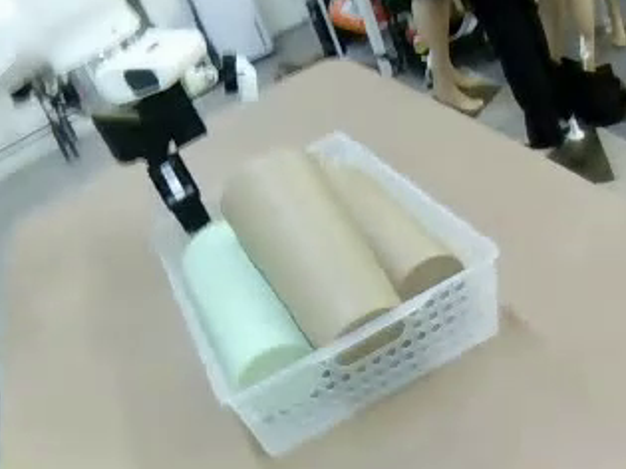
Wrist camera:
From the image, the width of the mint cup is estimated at 5.6 centimetres.
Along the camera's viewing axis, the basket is 48.7 centimetres out.
